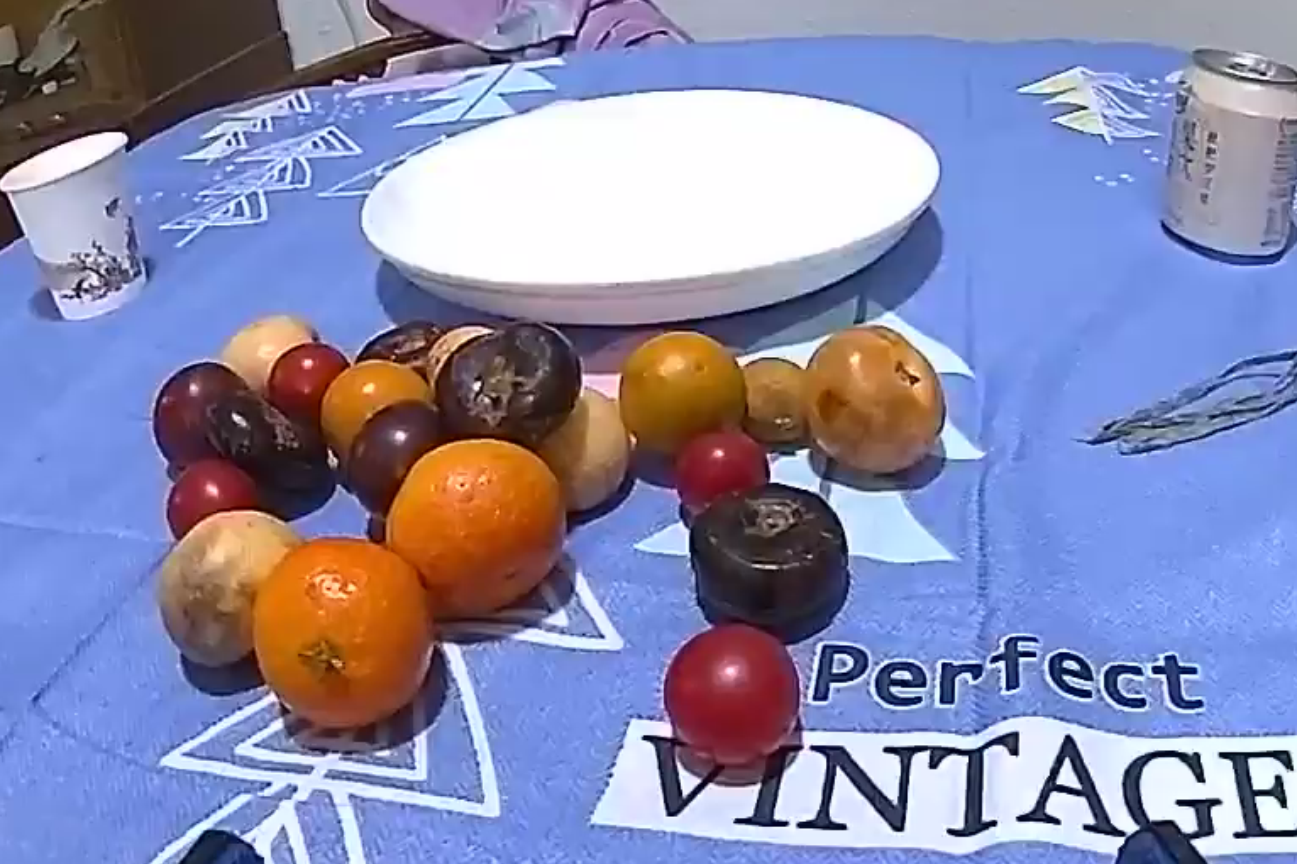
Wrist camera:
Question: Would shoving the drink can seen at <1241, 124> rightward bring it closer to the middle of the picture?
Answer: no

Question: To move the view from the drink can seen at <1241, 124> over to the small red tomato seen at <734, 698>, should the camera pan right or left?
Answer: left

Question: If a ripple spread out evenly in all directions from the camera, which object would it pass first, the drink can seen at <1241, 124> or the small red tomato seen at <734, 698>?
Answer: the small red tomato

